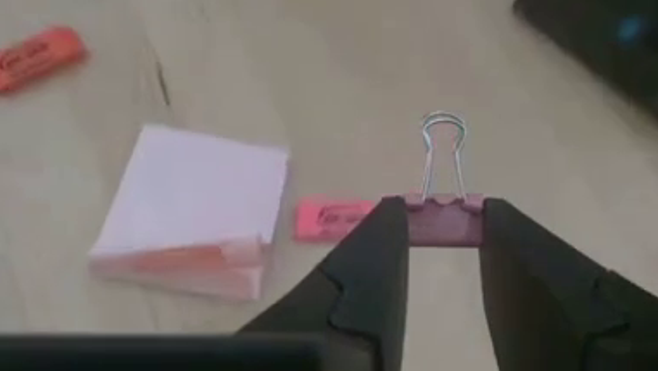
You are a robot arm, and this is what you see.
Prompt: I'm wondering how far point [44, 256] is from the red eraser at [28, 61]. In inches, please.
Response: 3.9 in

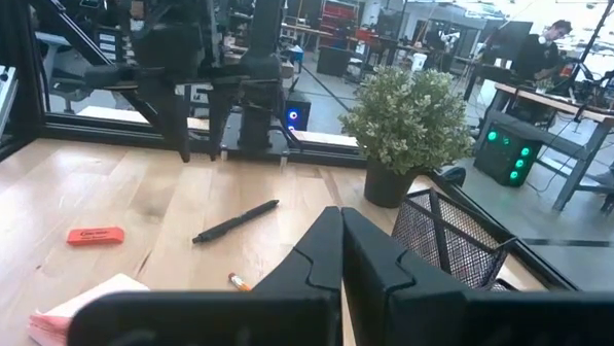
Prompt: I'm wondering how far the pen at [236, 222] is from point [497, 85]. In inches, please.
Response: 154.8 in

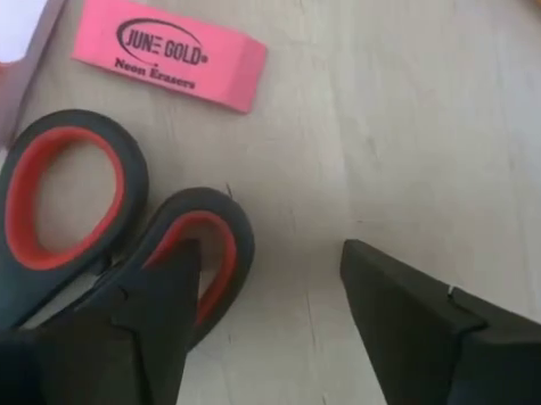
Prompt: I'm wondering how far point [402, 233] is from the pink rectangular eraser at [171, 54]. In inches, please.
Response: 2.9 in

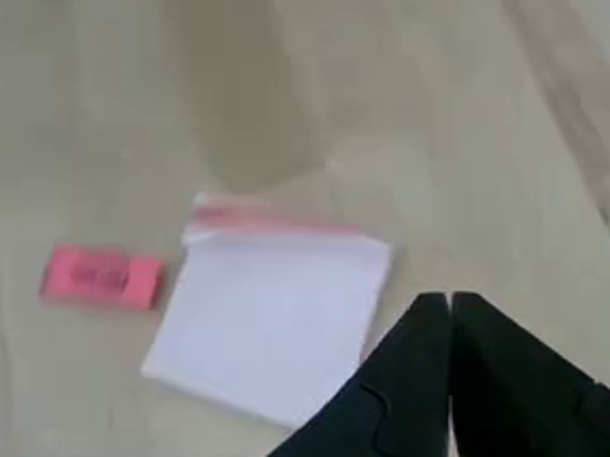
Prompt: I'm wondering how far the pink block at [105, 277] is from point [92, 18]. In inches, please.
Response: 5.2 in

